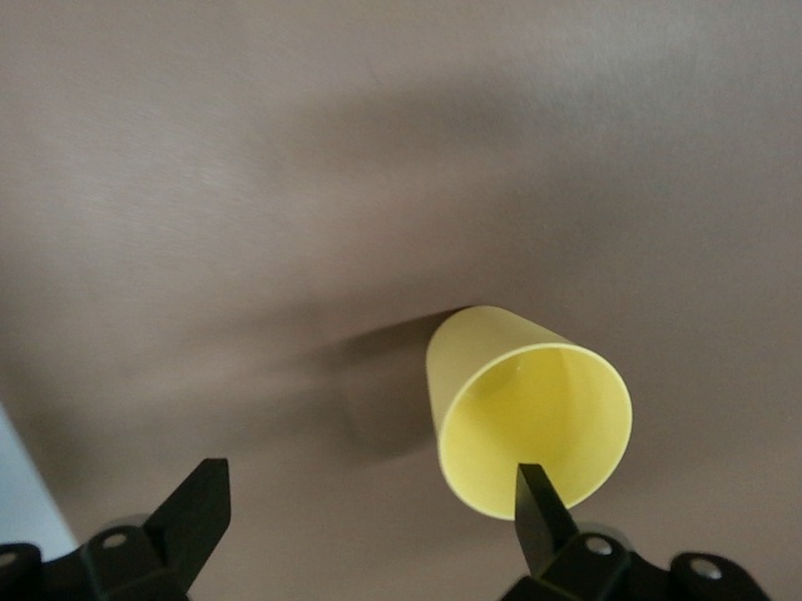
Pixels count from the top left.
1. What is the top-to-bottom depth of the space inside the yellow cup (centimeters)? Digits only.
8
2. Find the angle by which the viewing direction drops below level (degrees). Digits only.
72
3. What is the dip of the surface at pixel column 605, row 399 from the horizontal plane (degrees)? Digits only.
85
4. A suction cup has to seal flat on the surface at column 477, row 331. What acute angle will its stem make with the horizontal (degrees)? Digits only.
7
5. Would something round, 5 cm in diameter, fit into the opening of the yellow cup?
yes
